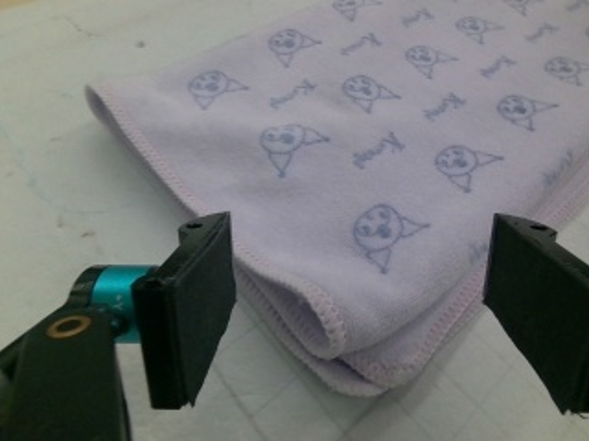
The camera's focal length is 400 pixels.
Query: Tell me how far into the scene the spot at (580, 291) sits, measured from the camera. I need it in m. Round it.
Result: 0.07m
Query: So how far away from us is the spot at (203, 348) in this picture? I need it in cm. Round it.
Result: 8cm
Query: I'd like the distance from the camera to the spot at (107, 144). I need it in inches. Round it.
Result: 8in
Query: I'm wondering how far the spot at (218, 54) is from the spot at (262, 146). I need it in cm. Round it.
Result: 7cm
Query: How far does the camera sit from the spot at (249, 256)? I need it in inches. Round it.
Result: 6in
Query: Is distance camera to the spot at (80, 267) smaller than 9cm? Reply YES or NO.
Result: NO
